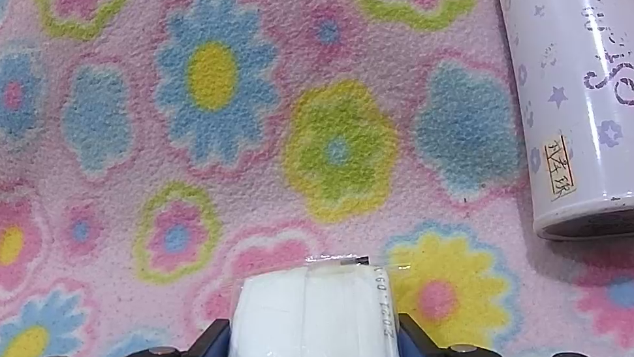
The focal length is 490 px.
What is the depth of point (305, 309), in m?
0.128
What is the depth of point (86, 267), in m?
0.226
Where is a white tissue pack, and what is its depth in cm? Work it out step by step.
Pixel: (313, 356)
Edge pixels: (230, 349), (397, 349)
Size in pixels = 397 - 230 = 167 px
Actual size ≈ 4.3 cm
Distance = focal length * actual size / size in pixels = 490 * 4.3 / 167 = 12.6 cm
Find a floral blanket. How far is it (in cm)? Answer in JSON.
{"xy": [182, 37], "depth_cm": 21.3}
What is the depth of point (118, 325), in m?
0.194
